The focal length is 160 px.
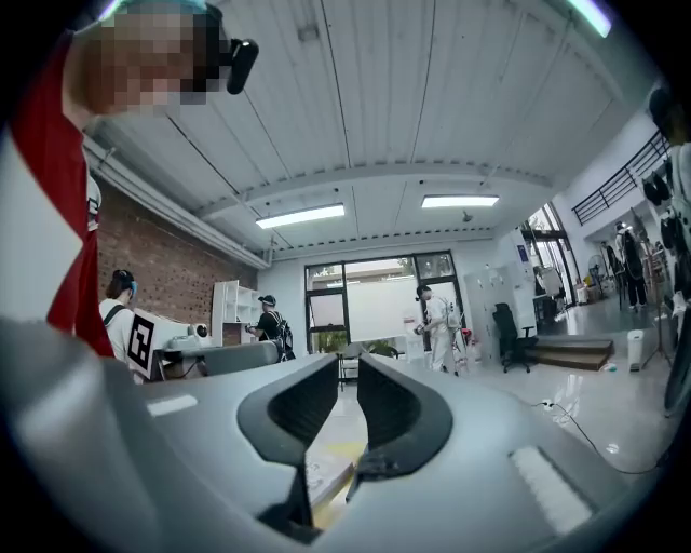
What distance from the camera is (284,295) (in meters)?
3.499

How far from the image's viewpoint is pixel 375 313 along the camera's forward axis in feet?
10.988

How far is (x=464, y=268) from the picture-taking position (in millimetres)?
3188

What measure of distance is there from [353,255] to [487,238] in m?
3.245

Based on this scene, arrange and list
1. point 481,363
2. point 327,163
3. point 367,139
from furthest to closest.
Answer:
point 481,363
point 327,163
point 367,139

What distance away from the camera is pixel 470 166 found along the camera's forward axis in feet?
5.004

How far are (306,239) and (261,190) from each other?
1.522m

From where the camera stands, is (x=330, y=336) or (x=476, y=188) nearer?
(x=476, y=188)

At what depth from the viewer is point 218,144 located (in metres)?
1.080

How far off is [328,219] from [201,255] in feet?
7.137

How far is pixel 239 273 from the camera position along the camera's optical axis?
2.935 m

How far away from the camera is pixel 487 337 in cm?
225.4

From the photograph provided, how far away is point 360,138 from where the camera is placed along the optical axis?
131.8cm

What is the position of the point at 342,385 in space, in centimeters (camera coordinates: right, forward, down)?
(-9.6, 257.7, 199.8)

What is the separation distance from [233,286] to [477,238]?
4.933 m

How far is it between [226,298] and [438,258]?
169.51 inches

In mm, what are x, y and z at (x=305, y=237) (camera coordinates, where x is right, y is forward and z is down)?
(-860, 3134, -728)

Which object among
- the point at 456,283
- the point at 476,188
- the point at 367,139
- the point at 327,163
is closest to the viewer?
the point at 367,139

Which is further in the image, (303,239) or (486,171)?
(303,239)

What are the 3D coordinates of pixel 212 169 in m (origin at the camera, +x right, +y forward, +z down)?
(-1.527, 1.315, -1.175)

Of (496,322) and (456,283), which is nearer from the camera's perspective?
(496,322)

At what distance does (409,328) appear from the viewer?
2620 mm

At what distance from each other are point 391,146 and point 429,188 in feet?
3.073
